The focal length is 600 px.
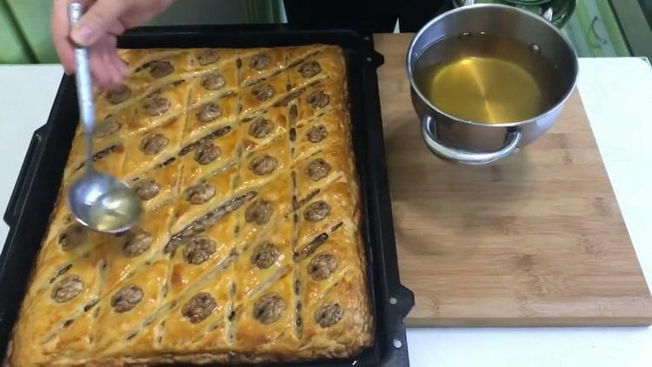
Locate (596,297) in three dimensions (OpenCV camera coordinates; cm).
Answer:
(38, 16, 84)

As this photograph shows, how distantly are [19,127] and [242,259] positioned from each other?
0.56 meters

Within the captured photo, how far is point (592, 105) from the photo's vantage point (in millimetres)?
1108

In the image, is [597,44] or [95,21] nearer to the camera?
[95,21]

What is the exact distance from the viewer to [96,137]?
92 cm

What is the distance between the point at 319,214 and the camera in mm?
836

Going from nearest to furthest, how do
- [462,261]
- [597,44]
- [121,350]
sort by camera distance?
[121,350], [462,261], [597,44]

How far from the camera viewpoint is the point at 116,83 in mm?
904

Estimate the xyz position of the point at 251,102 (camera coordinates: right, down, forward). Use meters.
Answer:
(-0.12, -0.13, 0.96)

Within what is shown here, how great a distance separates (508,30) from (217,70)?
47 centimetres

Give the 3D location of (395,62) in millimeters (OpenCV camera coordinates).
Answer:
(130, -228, 1121)

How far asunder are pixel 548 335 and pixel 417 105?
37cm

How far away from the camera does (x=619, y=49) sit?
145 centimetres

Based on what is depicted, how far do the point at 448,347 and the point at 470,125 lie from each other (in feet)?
1.01

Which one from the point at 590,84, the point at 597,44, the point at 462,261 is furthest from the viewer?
the point at 597,44

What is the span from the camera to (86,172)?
85cm

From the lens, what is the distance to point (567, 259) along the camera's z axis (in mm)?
872

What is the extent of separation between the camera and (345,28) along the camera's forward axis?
1.04 meters

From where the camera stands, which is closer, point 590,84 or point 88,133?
point 88,133

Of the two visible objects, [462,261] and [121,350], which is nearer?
[121,350]

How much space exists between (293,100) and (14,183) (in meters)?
0.49

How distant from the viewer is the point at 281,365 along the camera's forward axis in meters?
0.75

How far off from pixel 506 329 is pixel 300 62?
0.53m
